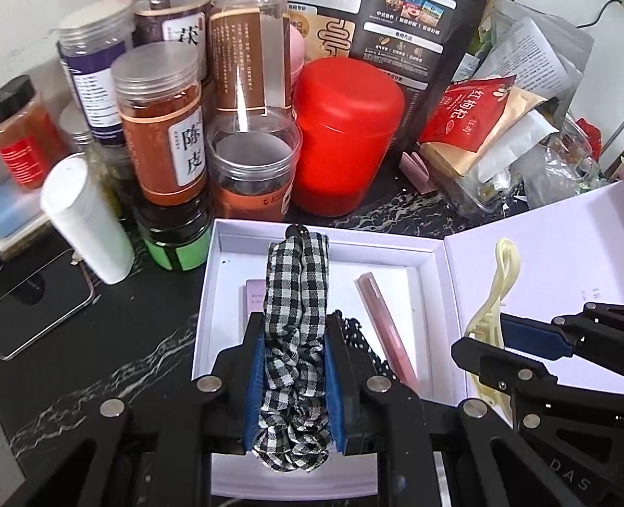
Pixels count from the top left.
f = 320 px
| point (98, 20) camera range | 127 mm. |
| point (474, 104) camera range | 328 mm. |
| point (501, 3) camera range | 347 mm. |
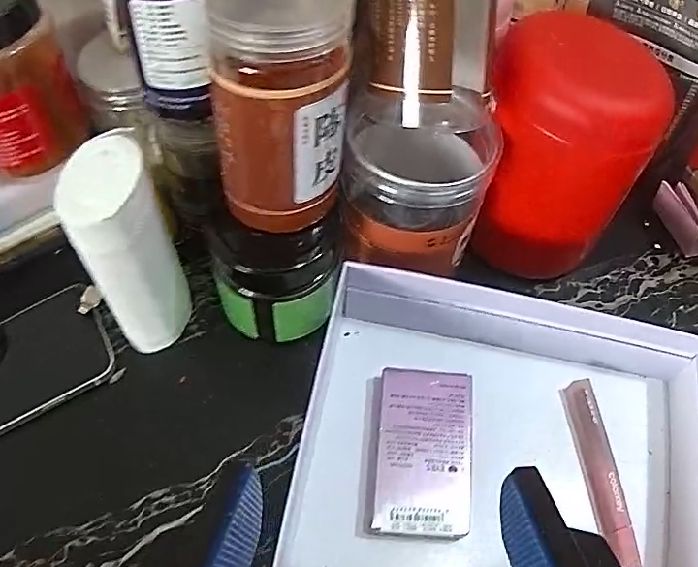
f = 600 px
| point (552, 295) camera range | 376 mm. |
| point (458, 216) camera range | 301 mm. |
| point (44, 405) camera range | 311 mm. |
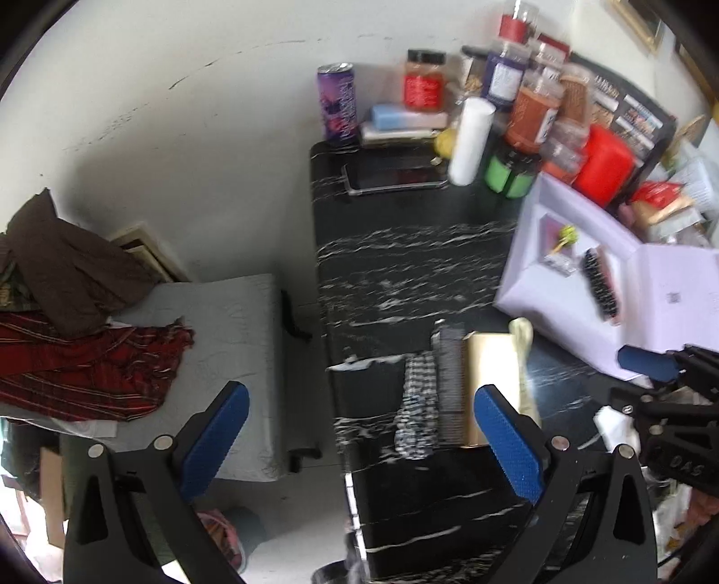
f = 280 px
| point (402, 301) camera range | 285 mm. |
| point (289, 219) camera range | 600 mm. |
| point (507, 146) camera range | 298 mm. |
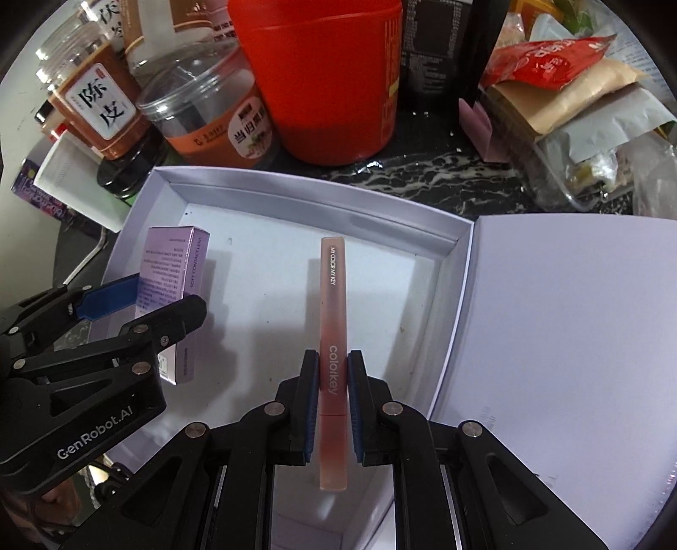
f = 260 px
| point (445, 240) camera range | 134 mm. |
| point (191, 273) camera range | 128 mm. |
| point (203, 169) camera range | 139 mm. |
